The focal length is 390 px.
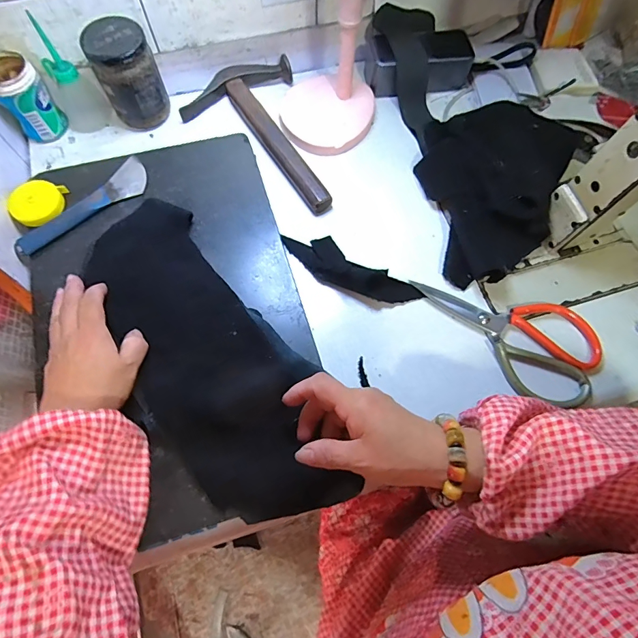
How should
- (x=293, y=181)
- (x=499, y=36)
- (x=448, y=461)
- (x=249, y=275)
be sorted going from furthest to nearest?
(x=499, y=36)
(x=293, y=181)
(x=249, y=275)
(x=448, y=461)

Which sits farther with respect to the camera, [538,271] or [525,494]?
[538,271]

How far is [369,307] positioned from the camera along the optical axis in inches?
16.61

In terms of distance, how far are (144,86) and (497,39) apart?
50.5cm

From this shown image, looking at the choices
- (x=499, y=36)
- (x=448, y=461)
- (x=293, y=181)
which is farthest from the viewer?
(x=499, y=36)

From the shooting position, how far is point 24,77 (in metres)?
0.420

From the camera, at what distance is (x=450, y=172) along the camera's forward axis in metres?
0.446

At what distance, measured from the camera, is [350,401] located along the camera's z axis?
293 mm

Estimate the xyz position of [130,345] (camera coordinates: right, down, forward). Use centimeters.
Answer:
(-16.5, 2.4, 34.4)

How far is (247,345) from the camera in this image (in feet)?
1.213

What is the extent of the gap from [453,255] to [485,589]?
0.302 meters

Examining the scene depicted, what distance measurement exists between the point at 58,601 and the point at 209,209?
1.139 feet

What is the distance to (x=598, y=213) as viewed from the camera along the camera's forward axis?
14.96 inches

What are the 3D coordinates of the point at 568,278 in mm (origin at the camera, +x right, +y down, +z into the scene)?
(280, -45, 441)

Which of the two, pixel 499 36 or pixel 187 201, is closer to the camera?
pixel 187 201

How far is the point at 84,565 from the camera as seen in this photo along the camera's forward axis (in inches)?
9.71

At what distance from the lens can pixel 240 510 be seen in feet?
1.070

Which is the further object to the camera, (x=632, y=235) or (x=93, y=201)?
(x=632, y=235)

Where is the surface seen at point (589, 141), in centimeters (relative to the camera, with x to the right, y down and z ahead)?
(35.6, -23.3, 51.6)

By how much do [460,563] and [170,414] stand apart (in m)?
0.281

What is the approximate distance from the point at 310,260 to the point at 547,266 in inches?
10.46

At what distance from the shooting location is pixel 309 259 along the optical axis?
43.1 centimetres

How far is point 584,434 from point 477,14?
57.9 centimetres
